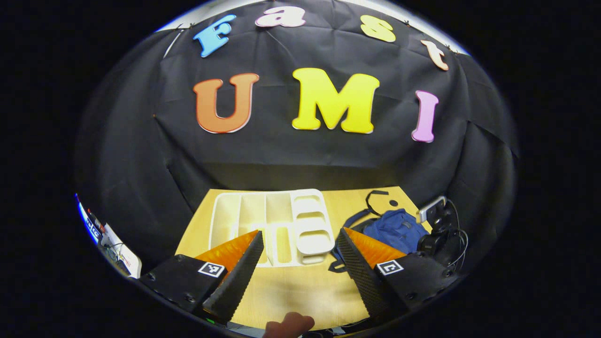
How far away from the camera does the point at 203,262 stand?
64mm

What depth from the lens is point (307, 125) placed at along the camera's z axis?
1.756 ft

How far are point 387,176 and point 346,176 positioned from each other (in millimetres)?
240

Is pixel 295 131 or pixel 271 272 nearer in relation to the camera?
pixel 271 272

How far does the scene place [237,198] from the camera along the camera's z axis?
42.9 cm

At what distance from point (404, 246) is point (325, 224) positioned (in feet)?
1.032

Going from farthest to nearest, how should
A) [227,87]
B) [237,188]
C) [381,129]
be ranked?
1. [237,188]
2. [381,129]
3. [227,87]

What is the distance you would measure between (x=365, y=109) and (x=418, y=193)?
61.6cm

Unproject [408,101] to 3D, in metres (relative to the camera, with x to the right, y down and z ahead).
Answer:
(0.478, -0.349, 0.456)

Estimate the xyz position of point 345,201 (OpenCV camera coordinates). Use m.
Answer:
(0.211, 0.161, 0.662)

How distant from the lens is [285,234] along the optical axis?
19.16 inches

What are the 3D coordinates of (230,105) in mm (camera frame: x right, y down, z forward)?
(-271, -291, 485)

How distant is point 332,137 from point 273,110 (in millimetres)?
255

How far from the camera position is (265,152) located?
1.946 ft

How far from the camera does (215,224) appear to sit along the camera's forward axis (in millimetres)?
353

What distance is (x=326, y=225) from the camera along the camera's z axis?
362 millimetres

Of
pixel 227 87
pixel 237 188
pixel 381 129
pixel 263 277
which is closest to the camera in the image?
pixel 263 277

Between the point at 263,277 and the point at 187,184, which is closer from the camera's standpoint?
the point at 263,277

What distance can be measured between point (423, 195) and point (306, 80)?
0.884 meters

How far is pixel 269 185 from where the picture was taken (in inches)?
27.14

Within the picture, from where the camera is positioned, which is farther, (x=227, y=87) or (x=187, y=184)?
(x=187, y=184)

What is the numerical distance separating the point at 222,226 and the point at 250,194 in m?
0.155

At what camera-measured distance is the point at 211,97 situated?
454mm
